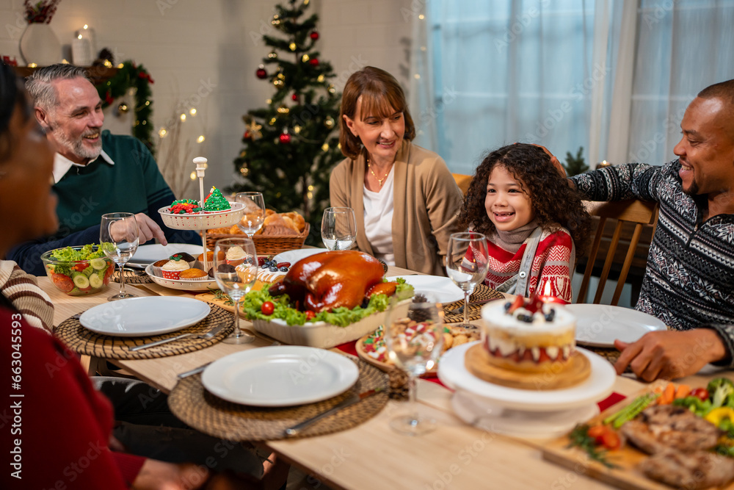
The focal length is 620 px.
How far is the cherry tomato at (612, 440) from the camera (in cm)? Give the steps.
Opposite edges: (611, 428), (611, 450)
Actual size ≈ 3.2 cm
Size in pixels = 450 - 428 = 22 px
Depth = focal length · actual size / size in pixels = 620 · 3.2 / 22 = 90.2 cm
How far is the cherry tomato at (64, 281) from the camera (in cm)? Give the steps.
Opposite edges: (52, 273), (72, 289)
Actual size ≈ 7.3 cm
Size in pixels = √((72 - 52)² + (289 - 273)²) = 26 px
Depth = focal length · actual size / size in pixels = 620 · 7.3 / 26 = 174.1 cm
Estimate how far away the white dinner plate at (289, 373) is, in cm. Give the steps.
Opposite edges: (201, 380), (359, 372)
Actual size ≈ 29.5 cm
Size in pixels = √((359 - 201)² + (380 - 372)²) = 158 px
Depth = focal length · actual size / size in pixels = 620 · 29.5 / 158 = 115.8 cm
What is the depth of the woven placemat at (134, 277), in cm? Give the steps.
Opposite edges: (112, 278), (152, 282)
Actual size ≈ 12.7 cm
Size in pixels = √((152 - 112)² + (282 - 278)²) = 40 px
Depth = focal length · actual size / size in pixels = 620 · 12.7 / 40 = 196.8 cm
